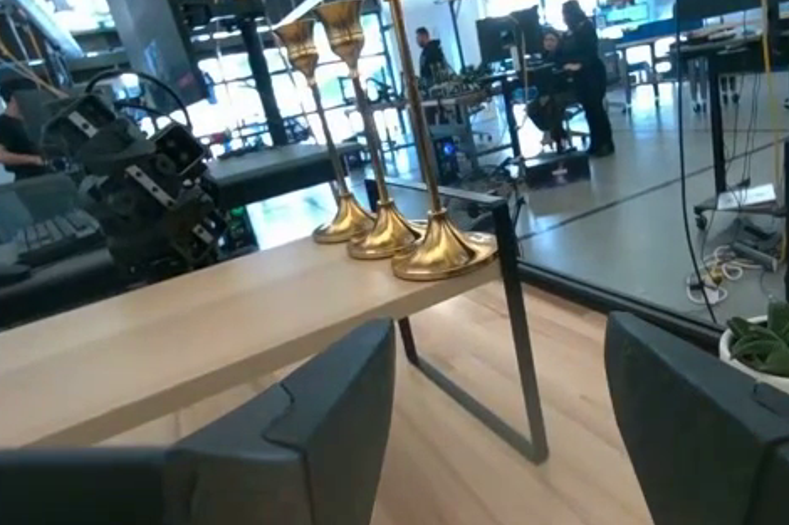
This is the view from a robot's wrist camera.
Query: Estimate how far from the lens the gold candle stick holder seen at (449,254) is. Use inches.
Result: About 12.1 inches.
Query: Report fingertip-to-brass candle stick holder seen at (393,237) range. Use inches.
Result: About 10.2 inches.
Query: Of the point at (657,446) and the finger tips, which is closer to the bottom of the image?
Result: The point at (657,446).
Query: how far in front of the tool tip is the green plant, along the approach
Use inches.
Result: About 6.2 inches.
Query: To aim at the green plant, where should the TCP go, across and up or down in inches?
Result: 6.6 inches to the right / 4.0 inches down.
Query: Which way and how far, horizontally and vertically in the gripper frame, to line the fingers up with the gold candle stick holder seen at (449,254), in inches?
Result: 0.5 inches to the left / 2.3 inches down.
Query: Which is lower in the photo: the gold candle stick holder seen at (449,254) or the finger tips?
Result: The finger tips.
